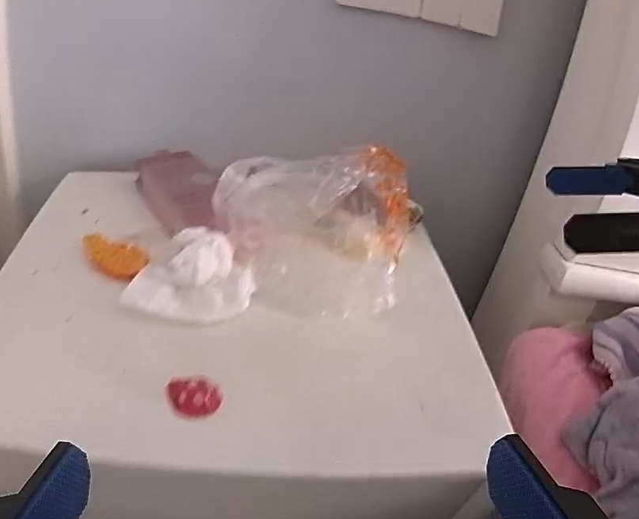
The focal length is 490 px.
If you measured straight from the point at (189, 299) to the white nightstand at pixel (291, 417) with a ruler, what would you get? About 10.9 cm.
Is the orange peel at pixel (112, 256) or the small red wrapper at pixel (194, 398) the nearer one? The small red wrapper.
Say which is nearer to the lens: the white nightstand at pixel (291, 417) or the point at (189, 299). The white nightstand at pixel (291, 417).
camera to the crumpled white tissue at pixel (196, 275) distance pls About 32.4 cm.
Now find how far the orange peel at pixel (112, 256) is from the point at (278, 70). About 23.3 cm.
Please report the distance between the lens and the pink box at pixel (177, 183). About 41.1 cm.
Estimate depth: the point at (408, 291). About 39.4 cm.
